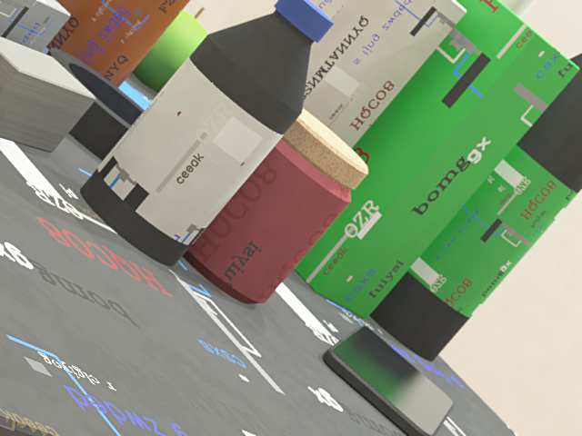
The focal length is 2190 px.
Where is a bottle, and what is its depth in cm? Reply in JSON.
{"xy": [206, 131], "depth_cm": 111.0}
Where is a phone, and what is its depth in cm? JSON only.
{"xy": [388, 382], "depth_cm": 125.7}
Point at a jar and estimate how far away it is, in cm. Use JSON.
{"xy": [278, 213], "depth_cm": 117.1}
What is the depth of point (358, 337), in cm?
131.2
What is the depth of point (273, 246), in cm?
117.7
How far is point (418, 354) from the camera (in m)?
1.47
